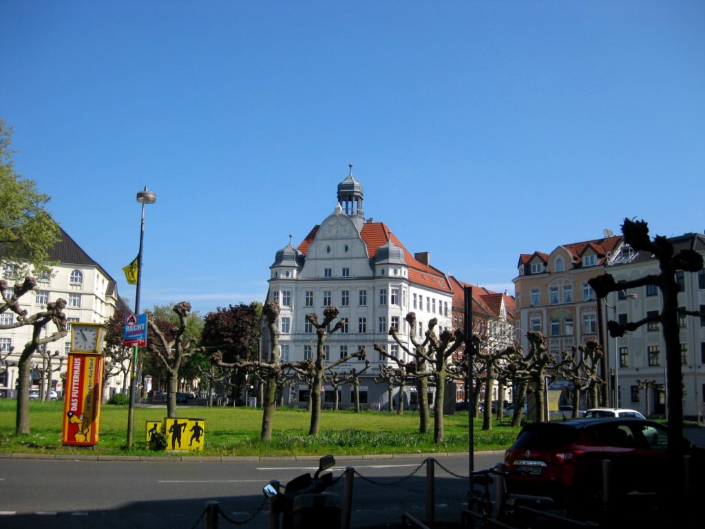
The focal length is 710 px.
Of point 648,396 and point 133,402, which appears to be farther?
point 648,396

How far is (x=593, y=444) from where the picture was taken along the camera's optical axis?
11852mm

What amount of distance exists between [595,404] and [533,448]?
37524 mm

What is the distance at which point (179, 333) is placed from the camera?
30531mm

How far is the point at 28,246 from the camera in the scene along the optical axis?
40625 millimetres

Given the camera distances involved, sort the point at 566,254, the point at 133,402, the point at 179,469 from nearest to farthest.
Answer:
the point at 179,469
the point at 133,402
the point at 566,254

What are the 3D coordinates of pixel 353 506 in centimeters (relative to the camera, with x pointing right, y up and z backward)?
(2, -429, -1254)

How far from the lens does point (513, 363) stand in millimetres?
39094

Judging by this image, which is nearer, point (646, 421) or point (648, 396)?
point (646, 421)

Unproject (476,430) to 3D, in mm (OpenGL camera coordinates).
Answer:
(5965, -8026, -34156)

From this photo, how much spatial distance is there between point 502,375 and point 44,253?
95.7ft

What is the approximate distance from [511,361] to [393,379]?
2203 cm

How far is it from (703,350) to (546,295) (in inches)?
742

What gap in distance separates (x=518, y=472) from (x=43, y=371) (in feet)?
205

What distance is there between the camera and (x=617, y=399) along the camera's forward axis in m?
56.8

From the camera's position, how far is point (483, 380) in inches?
1988

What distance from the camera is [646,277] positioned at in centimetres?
933

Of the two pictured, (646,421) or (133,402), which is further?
(133,402)

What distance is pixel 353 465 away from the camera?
1981 cm

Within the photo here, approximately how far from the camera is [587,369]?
46.3m

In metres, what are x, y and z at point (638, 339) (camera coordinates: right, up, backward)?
(27.06, -7.07, -66.94)

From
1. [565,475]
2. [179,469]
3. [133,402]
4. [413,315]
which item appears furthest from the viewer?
[413,315]

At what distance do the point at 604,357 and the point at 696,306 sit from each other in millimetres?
28779
